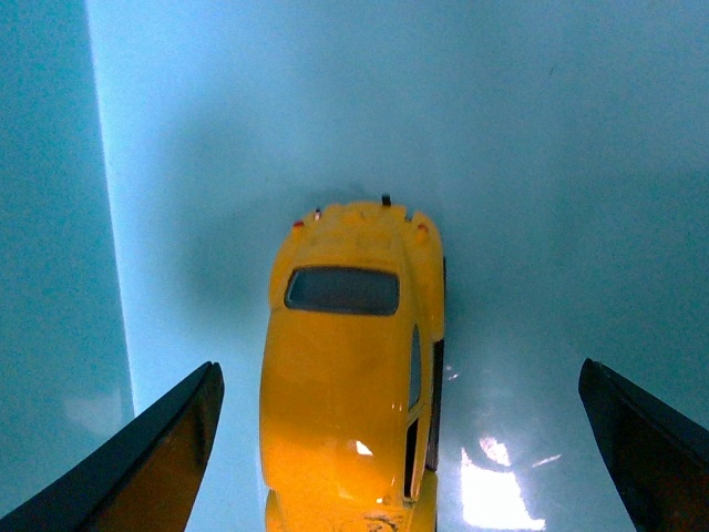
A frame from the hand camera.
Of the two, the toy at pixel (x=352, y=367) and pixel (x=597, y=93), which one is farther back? pixel (x=597, y=93)
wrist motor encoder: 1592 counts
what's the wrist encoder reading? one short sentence The wrist encoder reads 1592 counts.
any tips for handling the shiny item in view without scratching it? grip its sides gently
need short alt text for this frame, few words yellow toy car on light blue surface
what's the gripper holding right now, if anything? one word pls nothing
